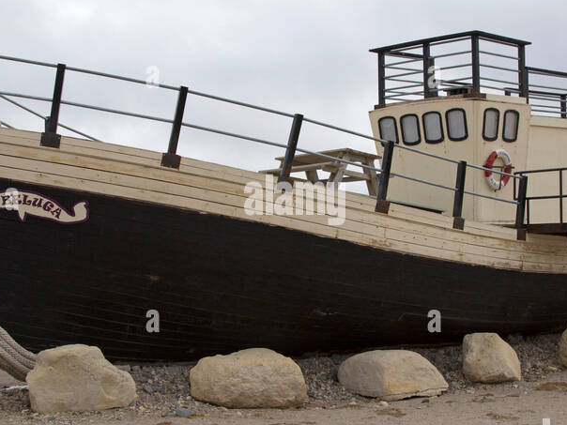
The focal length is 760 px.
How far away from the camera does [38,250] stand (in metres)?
8.54

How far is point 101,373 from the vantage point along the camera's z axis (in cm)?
849

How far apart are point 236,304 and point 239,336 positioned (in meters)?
0.52

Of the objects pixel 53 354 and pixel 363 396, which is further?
pixel 363 396

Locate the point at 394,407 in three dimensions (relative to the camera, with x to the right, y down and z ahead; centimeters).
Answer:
(140, 246, 951)

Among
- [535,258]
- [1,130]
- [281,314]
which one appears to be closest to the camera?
[1,130]

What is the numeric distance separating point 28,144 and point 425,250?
5550mm

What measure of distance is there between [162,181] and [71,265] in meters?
1.40

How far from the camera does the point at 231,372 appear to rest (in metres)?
9.07

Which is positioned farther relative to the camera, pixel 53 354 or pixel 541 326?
pixel 541 326

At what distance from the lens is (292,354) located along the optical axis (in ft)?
34.1

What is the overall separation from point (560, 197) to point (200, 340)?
6000 mm

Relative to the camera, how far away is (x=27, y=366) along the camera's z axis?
8.78m

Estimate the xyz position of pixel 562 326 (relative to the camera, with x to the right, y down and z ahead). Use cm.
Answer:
(510, 210, 1382)

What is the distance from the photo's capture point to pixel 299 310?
9.99 m

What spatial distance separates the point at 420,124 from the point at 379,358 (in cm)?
549

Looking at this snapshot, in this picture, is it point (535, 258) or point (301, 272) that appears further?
point (535, 258)

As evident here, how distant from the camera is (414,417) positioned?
29.2 feet

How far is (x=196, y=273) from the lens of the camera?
913cm

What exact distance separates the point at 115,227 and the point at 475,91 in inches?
299

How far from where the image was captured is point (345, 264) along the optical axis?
33.1 ft

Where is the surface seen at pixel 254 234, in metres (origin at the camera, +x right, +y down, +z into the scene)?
(-0.35, 0.27, 9.36)

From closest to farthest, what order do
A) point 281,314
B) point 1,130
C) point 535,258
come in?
point 1,130 < point 281,314 < point 535,258
